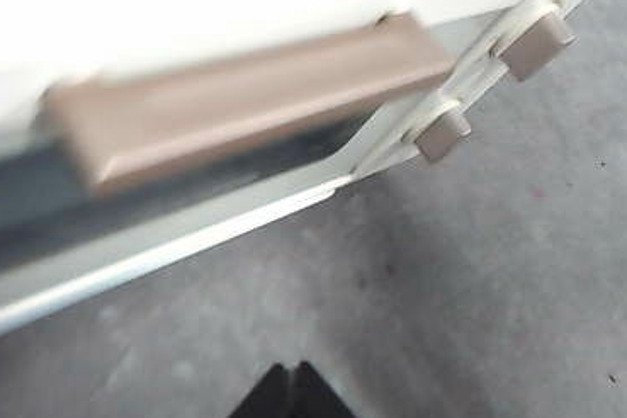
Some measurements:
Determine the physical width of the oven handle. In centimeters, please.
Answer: roughly 2.7 cm
